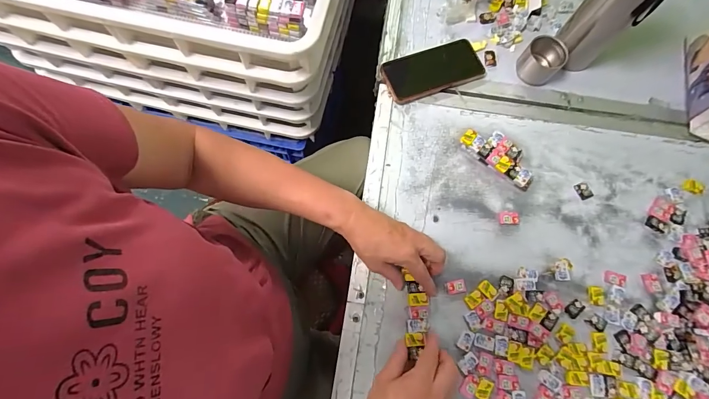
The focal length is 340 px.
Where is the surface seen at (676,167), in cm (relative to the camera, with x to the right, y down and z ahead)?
(51.1, -5.0, 53.7)

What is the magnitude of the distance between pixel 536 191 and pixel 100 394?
554 mm

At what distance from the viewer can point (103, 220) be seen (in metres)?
0.231

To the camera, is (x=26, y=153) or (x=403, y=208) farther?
(x=403, y=208)

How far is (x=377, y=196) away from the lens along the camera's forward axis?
0.517 meters

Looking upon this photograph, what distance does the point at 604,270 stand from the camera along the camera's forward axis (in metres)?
0.489

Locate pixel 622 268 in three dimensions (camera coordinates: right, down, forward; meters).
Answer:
(0.388, 0.100, 0.490)

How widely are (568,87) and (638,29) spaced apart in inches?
6.56

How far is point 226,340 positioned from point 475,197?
0.394 metres

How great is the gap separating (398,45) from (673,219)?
20.07 inches

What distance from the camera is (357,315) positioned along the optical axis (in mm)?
468

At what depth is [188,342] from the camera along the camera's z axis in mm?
252

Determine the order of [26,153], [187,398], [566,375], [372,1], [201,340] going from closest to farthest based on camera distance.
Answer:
[26,153]
[187,398]
[201,340]
[566,375]
[372,1]

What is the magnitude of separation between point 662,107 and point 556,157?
208mm

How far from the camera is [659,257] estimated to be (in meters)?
0.494

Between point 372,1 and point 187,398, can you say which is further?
point 372,1

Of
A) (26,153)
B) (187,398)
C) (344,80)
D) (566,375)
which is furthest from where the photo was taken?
(344,80)

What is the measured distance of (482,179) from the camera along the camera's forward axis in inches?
20.74

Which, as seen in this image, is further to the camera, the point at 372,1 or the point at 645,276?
the point at 372,1

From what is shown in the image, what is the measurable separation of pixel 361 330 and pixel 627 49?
2.128ft

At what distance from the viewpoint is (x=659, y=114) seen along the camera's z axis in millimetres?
561

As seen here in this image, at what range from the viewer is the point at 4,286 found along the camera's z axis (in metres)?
0.167

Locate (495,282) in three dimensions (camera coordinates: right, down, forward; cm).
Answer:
(19.9, 11.7, 48.0)
